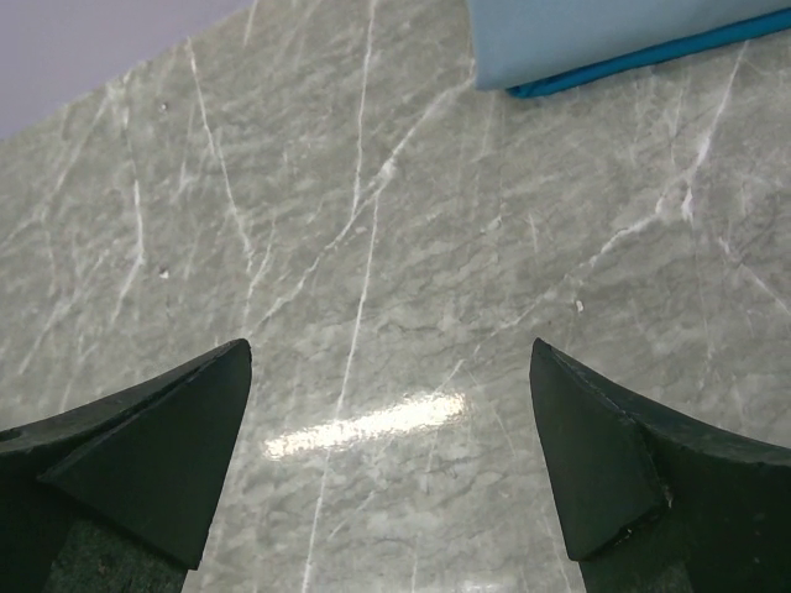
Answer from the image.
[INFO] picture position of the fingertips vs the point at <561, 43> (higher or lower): lower
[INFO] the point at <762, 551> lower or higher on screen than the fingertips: lower
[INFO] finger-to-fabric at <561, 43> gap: 27 centimetres
